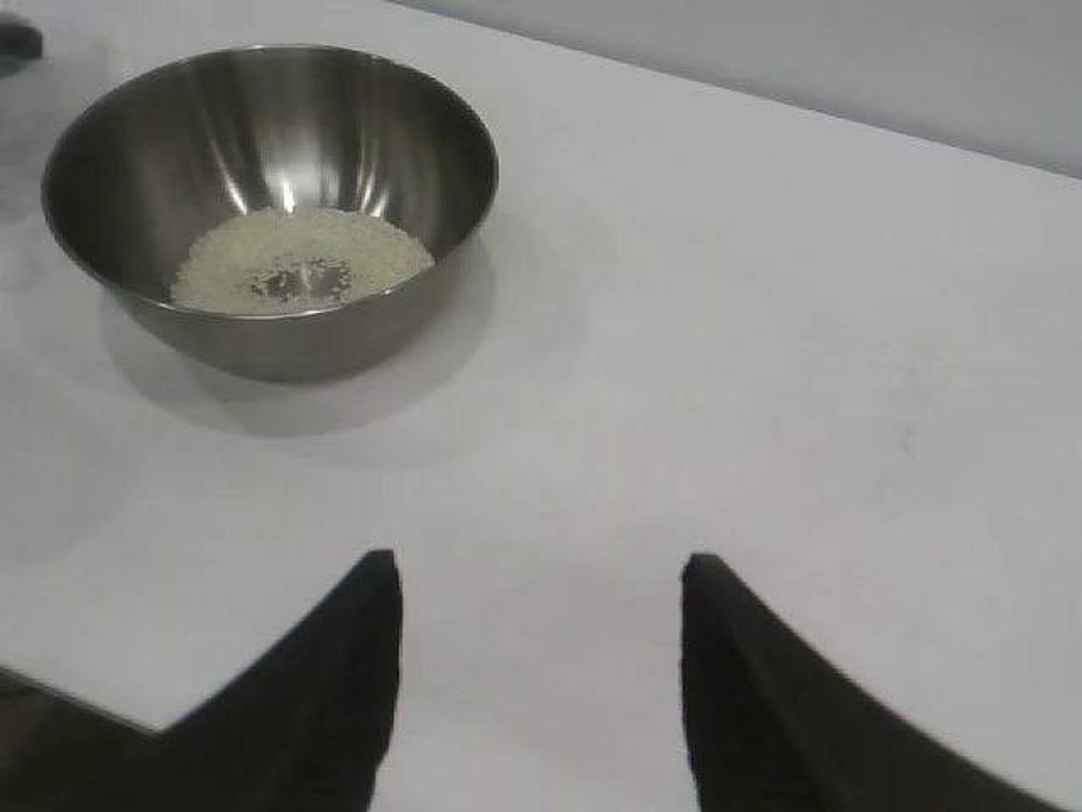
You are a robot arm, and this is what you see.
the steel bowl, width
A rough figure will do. 21 centimeters
